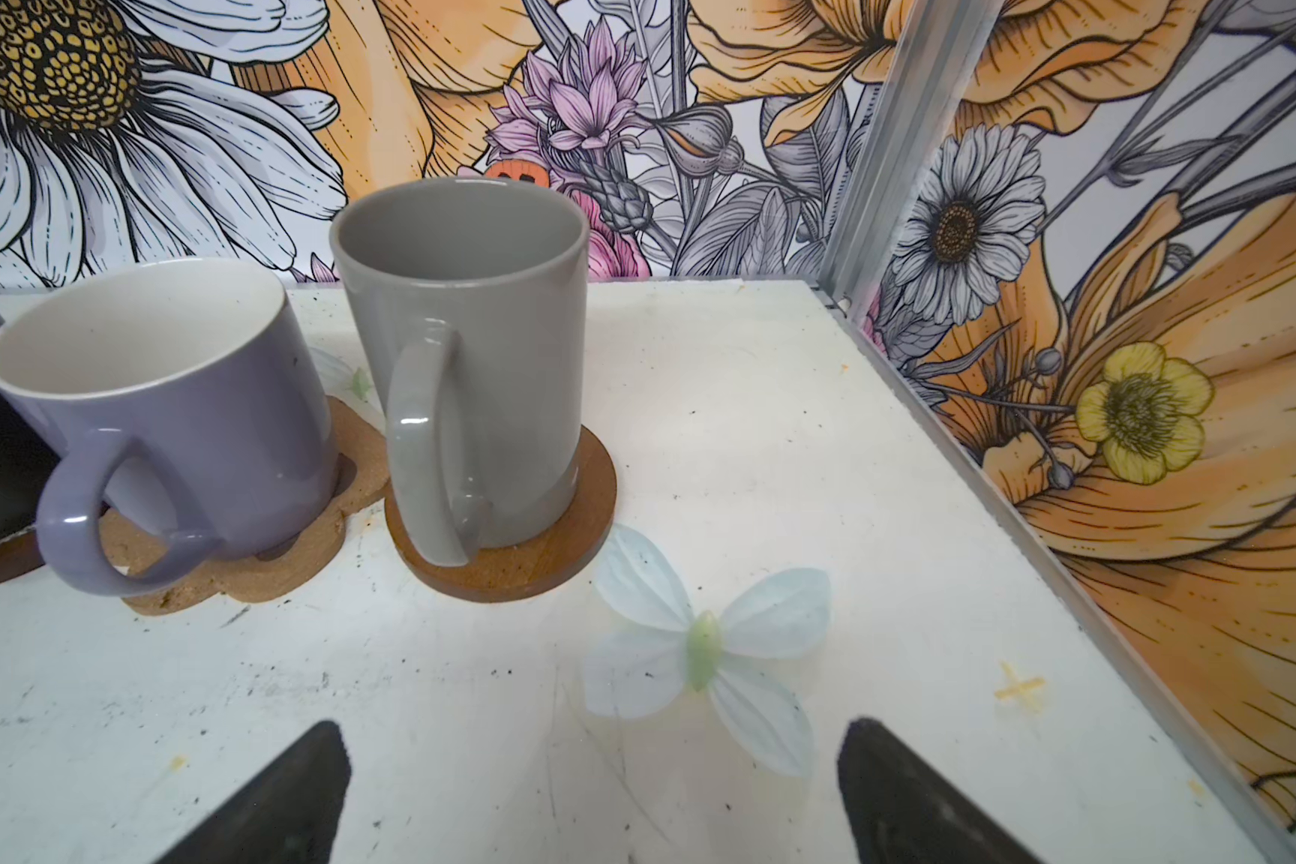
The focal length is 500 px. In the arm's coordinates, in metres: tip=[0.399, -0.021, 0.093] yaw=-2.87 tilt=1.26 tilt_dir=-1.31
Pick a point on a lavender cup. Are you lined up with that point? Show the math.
Lavender cup: at (185, 420)
Where the gripper would land if it went straight down: (579, 851)
Offset right in the picture ≈ -0.129 m
Offset up in the picture ≈ 0.093 m
Picture right, in the arm's axes = (cos(yaw), sin(yaw)) = (cos(-2.87), sin(-2.87)) = (-0.963, -0.268)
Picture up, in the arm's axes = (-sin(yaw), cos(yaw)) = (0.268, -0.963)
Move = offset right * picture right + offset up * picture up = -0.129 * (-0.963, -0.268) + 0.093 * (0.268, -0.963) = (0.149, -0.055) m
Target = tip + move = (0.399, -0.021) + (0.149, -0.055) = (0.548, -0.076) m
Distance to move = sqrt(0.149^2 + (-0.055)^2) = 0.159 m
Lined up (within 0.02 m)? 0.159 >= 0.02, so no
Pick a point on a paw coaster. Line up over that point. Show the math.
Paw coaster: at (262, 568)
Where the gripper would land if it went straight down: (579, 851)
Offset right in the picture ≈ -0.135 m
Offset up in the picture ≈ 0.090 m
Picture right, in the arm's axes = (cos(yaw), sin(yaw)) = (cos(-2.87), sin(-2.87)) = (-0.963, -0.268)
Picture up, in the arm's axes = (-sin(yaw), cos(yaw)) = (0.268, -0.963)
Move = offset right * picture right + offset up * picture up = -0.135 * (-0.963, -0.268) + 0.090 * (0.268, -0.963) = (0.154, -0.050) m
Target = tip + move = (0.399, -0.021) + (0.154, -0.050) = (0.553, -0.071) m
Distance to move = sqrt(0.154^2 + (-0.050)^2) = 0.162 m
Lined up before moving (within 0.02 m)? 0.162 >= 0.02, so no
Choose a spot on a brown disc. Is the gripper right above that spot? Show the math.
Brown disc: at (558, 560)
Where the gripper would land if it went straight down: (579, 851)
Offset right in the picture ≈ -0.011 m
Offset up in the picture ≈ 0.094 m
Picture right, in the arm's axes = (cos(yaw), sin(yaw)) = (cos(-2.87), sin(-2.87)) = (-0.963, -0.268)
Picture up, in the arm's axes = (-sin(yaw), cos(yaw)) = (0.268, -0.963)
Move = offset right * picture right + offset up * picture up = -0.011 * (-0.963, -0.268) + 0.094 * (0.268, -0.963) = (0.036, -0.088) m
Target = tip + move = (0.399, -0.021) + (0.036, -0.088) = (0.435, -0.109) m
Distance to move = sqrt(0.036^2 + (-0.088)^2) = 0.095 m
Lined up (within 0.02 m)? 0.095 >= 0.02, so no
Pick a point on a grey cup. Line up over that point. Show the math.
Grey cup: at (464, 358)
Where the gripper would land if it went straight down: (579, 851)
Offset right in the picture ≈ -0.036 m
Offset up in the picture ≈ 0.093 m
Picture right, in the arm's axes = (cos(yaw), sin(yaw)) = (cos(-2.87), sin(-2.87)) = (-0.963, -0.268)
Picture up, in the arm's axes = (-sin(yaw), cos(yaw)) = (0.268, -0.963)
Move = offset right * picture right + offset up * picture up = -0.036 * (-0.963, -0.268) + 0.093 * (0.268, -0.963) = (0.060, -0.080) m
Target = tip + move = (0.399, -0.021) + (0.060, -0.080) = (0.459, -0.101) m
Distance to move = sqrt(0.060^2 + (-0.080)^2) = 0.100 m
Lined up before moving (within 0.02 m)? 0.100 >= 0.02, so no
